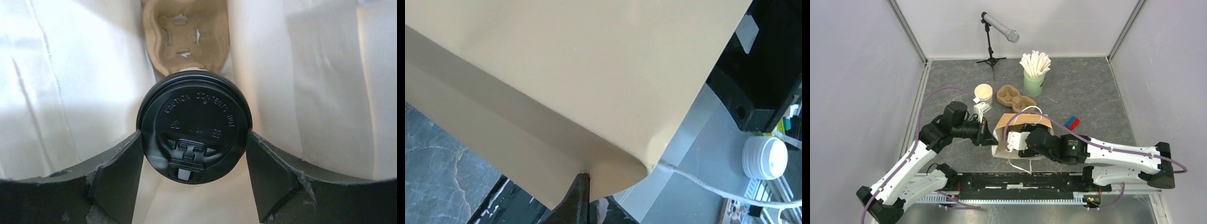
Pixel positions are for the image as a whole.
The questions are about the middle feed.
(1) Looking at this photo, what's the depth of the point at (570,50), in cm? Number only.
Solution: 11.6
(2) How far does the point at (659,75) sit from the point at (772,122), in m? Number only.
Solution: 0.103
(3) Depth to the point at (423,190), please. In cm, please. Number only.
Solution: 28.9
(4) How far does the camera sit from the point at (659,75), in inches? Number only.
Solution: 4.5
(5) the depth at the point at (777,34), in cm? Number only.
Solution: 17.7
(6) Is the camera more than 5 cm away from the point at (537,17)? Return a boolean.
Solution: true
